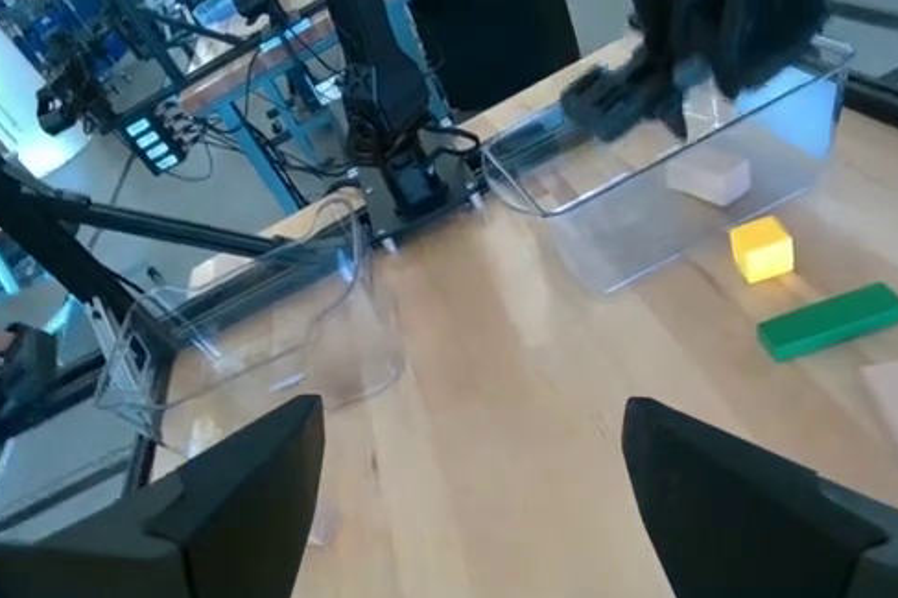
Answer false or true: in the wrist camera view, the gripper is to the left of the yellow block at pixel (762, 244). True.
Drag the yellow block at pixel (762, 244) horizontally toward the nearest side edge of the frame. Which of its sides is at the front, right or left? Right.
Which side should I shove the green block at pixel (869, 309) from, left or right, so it slides out of the frame across the more distant side edge? Right.
Which side edge, left or right, could the green block at pixel (869, 309) reach with the shorter sideways trip? Right.
